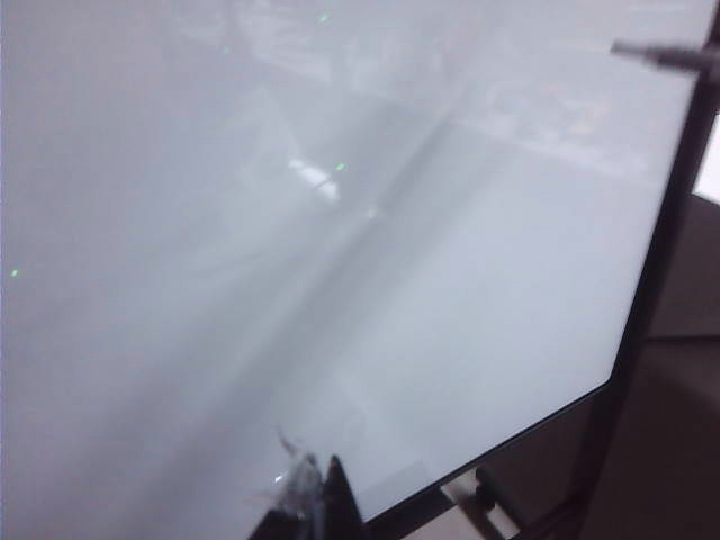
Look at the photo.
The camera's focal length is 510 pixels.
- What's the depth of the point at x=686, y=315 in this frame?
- 1.692 m
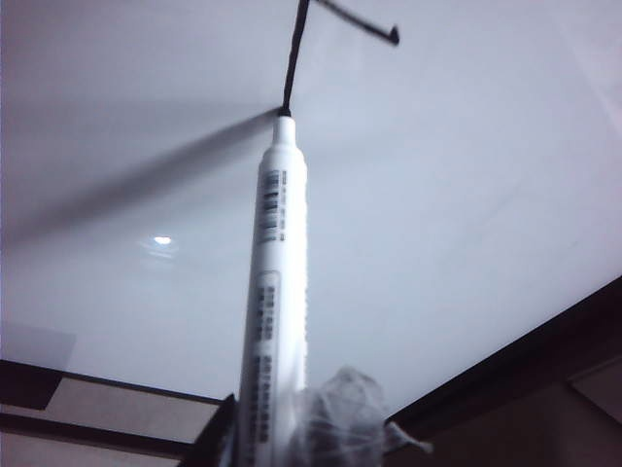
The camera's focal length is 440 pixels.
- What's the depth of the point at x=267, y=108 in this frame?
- 0.152 m
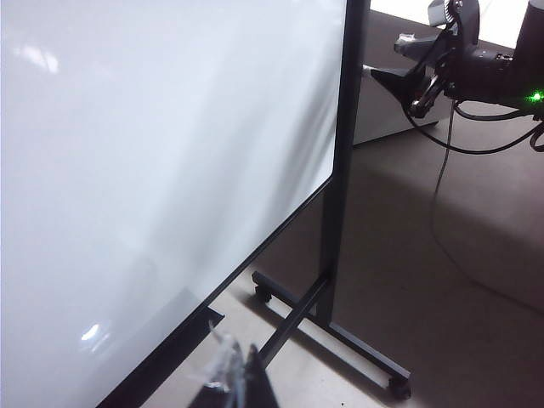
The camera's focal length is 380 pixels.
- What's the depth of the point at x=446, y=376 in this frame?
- 1.089 m
